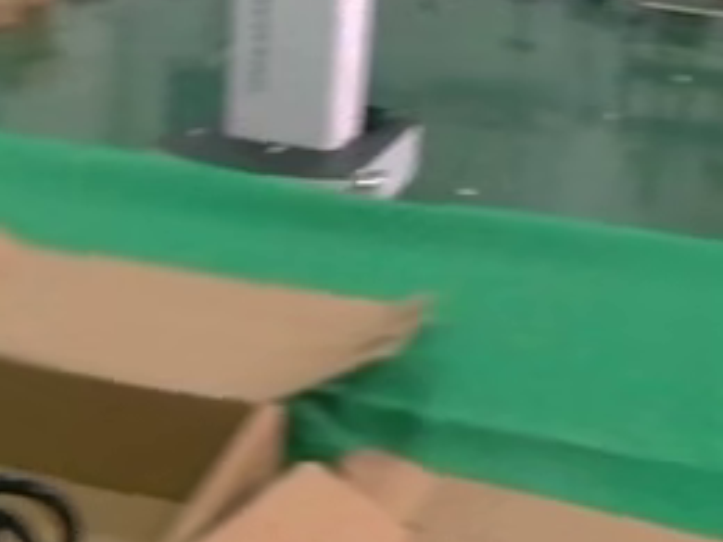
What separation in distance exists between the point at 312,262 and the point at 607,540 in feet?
1.057

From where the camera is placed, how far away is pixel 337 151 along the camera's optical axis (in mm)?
2715

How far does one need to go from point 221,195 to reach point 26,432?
35.8cm

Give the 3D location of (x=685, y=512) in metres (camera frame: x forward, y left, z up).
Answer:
(0.484, -0.143, -0.107)

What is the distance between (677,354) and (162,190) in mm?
402

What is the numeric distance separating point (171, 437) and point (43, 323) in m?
0.162

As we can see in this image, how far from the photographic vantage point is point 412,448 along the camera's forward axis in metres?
0.518

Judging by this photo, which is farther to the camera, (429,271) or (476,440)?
(429,271)

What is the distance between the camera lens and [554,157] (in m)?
3.599

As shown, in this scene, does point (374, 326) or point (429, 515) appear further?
point (374, 326)

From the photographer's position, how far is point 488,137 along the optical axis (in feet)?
12.315

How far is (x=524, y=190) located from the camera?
330.4 cm

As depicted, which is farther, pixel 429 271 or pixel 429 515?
pixel 429 271

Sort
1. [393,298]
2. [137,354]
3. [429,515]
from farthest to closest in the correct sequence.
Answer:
1. [393,298]
2. [137,354]
3. [429,515]

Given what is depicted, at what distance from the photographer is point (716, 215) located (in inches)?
126.12

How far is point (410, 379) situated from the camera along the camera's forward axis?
0.581 meters

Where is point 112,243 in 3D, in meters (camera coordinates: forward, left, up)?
(0.737, 0.163, 0.020)

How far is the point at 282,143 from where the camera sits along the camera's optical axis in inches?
106.59

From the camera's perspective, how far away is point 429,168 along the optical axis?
11.274ft

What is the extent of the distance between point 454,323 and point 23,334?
0.237 metres

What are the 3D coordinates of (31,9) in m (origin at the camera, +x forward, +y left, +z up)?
(5.057, 1.515, 1.210)

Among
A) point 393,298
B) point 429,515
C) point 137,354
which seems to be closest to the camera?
point 429,515

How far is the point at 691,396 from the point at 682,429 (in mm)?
36
